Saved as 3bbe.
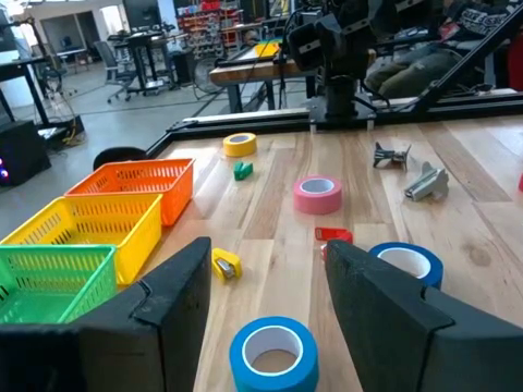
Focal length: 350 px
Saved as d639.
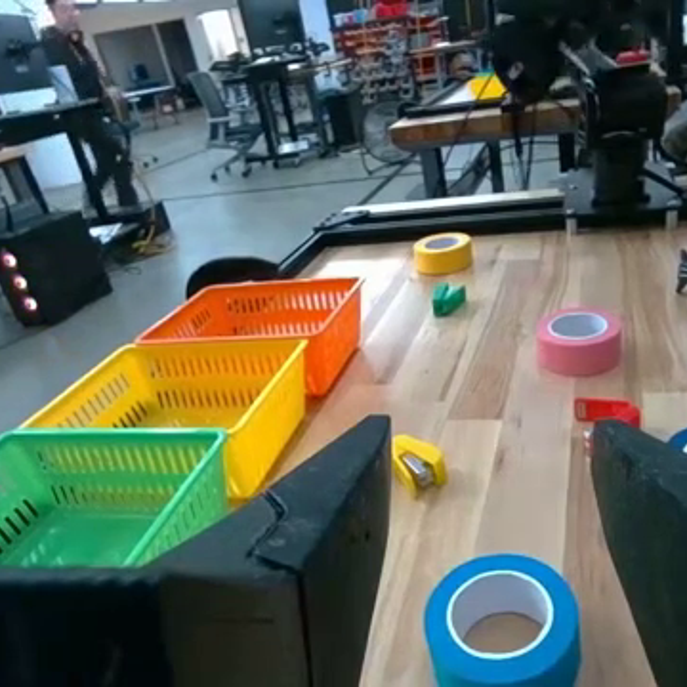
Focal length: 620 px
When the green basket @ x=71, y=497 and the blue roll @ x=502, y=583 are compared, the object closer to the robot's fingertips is the blue roll.
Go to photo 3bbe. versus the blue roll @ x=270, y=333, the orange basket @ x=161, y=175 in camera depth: farther
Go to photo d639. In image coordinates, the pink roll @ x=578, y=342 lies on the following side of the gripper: right.
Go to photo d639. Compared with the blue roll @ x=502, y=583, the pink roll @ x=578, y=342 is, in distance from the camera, farther.
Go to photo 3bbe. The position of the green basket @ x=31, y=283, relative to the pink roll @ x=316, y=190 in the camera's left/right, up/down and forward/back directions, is 322 mm left, 101 mm down and 94 mm back.
